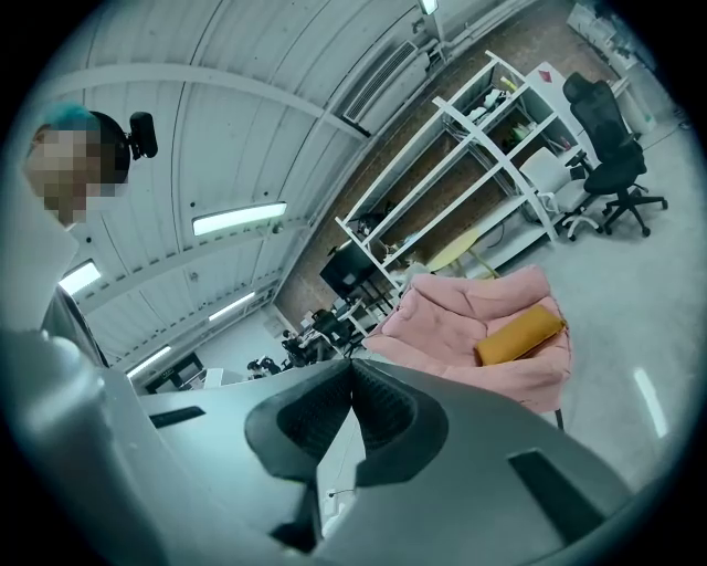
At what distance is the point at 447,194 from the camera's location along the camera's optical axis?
204.3 centimetres

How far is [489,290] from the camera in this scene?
72.3cm

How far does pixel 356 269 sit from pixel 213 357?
4.85m

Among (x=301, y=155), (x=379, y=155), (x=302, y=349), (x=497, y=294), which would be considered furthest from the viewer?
(x=302, y=349)

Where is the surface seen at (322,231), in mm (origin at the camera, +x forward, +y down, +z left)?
(3462, -1031, 685)

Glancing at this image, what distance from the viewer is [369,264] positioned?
2.85 meters

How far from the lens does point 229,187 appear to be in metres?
1.54

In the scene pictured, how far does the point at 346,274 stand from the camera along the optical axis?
310.7cm

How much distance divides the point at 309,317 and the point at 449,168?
425.5cm

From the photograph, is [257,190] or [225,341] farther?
[225,341]

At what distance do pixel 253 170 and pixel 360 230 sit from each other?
1.58 m

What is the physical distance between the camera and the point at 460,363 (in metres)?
0.64

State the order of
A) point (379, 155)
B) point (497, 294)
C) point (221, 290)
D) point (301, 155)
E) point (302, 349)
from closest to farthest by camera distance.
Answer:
point (497, 294) → point (301, 155) → point (379, 155) → point (221, 290) → point (302, 349)

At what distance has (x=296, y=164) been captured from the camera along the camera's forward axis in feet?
6.22

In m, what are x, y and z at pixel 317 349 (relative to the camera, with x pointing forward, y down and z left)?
(4.111, 1.825, 0.949)

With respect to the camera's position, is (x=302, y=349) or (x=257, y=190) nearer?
(x=257, y=190)

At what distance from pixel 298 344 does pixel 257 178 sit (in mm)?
3728

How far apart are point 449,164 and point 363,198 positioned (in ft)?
4.09

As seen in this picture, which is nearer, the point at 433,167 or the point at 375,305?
the point at 433,167

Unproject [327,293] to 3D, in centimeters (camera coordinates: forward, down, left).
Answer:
(417.9, 34.6, 67.1)

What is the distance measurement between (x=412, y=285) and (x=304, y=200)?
2.80 m

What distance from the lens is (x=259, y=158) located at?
1.52m

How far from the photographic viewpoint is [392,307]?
120.90 inches
